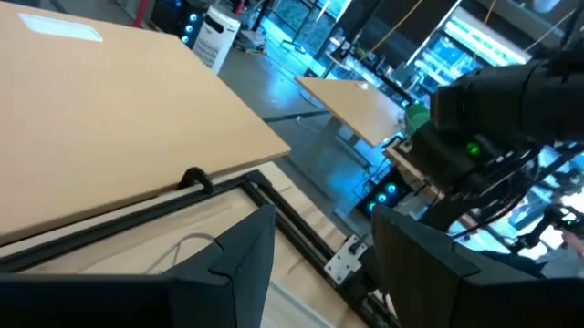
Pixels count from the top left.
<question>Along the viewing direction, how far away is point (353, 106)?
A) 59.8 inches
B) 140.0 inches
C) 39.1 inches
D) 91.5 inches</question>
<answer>D</answer>
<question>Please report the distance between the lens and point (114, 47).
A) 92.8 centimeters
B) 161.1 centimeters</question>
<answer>A</answer>
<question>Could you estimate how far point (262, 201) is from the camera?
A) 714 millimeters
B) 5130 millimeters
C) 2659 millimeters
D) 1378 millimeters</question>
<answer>A</answer>
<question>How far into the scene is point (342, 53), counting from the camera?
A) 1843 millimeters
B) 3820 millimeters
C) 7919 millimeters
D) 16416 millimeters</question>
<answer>B</answer>
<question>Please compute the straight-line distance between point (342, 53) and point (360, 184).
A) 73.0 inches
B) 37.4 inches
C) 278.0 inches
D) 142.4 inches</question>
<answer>A</answer>
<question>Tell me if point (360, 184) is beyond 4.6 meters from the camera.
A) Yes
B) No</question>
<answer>B</answer>
